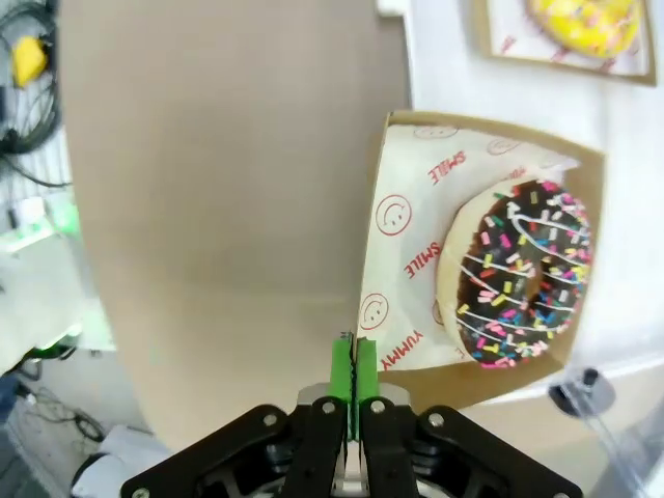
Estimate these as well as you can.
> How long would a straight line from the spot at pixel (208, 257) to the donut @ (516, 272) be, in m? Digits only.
0.217
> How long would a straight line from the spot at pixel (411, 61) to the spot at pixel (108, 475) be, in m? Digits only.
1.927
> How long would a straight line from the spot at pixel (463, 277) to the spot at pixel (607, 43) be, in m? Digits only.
0.191
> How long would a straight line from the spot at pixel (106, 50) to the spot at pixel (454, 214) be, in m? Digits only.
0.278
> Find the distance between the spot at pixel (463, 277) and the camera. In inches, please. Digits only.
6.3
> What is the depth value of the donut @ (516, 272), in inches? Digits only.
6.1
